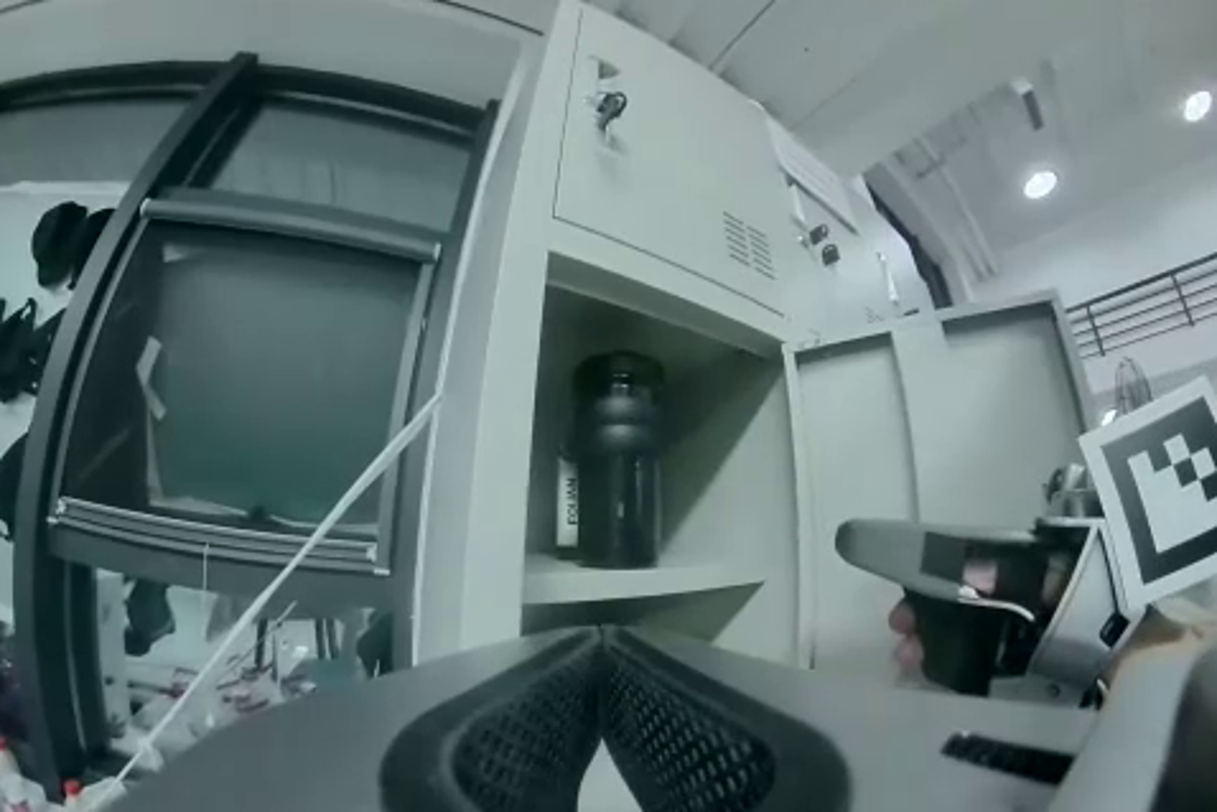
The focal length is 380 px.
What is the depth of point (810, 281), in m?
0.42
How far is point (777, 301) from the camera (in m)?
0.37
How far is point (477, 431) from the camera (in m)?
0.20
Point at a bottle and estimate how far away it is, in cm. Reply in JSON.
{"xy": [614, 462], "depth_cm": 31.9}
